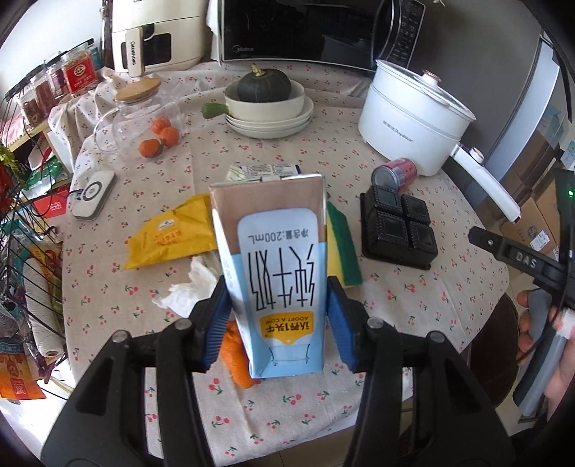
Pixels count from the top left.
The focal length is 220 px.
### Compared with the right side of the image, does the left side show more or less of the white tissue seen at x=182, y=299?
Options: less | more
more

### Going by the picture, should the white tissue be shifted right or left to make it more off-centre?
Options: right | left
left

### At a constant speed, which of the squash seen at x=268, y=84 or the white tissue would the camera reach sooner if heading straight for it?
Options: the white tissue | the squash
the white tissue

